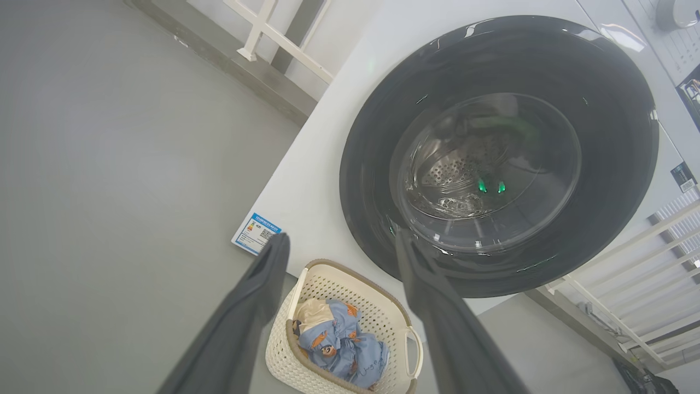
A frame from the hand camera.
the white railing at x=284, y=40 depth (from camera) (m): 1.103
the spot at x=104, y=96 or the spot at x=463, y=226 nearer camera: spot at x=463, y=226
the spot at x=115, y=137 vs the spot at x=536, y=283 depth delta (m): 0.120
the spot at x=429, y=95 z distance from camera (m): 0.394
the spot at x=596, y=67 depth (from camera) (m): 0.356
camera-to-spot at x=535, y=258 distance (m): 0.500
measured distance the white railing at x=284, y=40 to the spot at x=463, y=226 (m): 1.004
